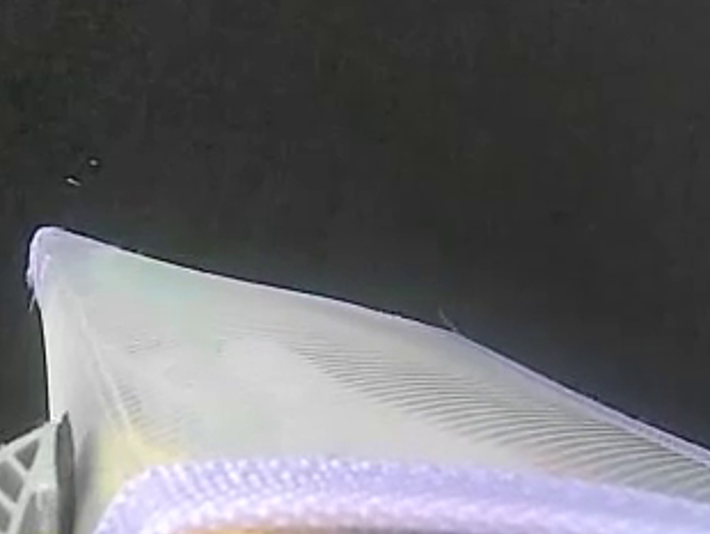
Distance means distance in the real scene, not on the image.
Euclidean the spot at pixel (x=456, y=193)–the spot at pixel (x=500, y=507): 237 millimetres
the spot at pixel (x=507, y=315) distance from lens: 337 millimetres
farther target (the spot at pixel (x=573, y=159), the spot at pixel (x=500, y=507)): the spot at pixel (x=573, y=159)
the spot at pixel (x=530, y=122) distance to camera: 348 millimetres
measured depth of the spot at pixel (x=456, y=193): 335 millimetres
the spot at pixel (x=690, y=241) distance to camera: 366 millimetres
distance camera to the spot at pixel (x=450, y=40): 341 millimetres
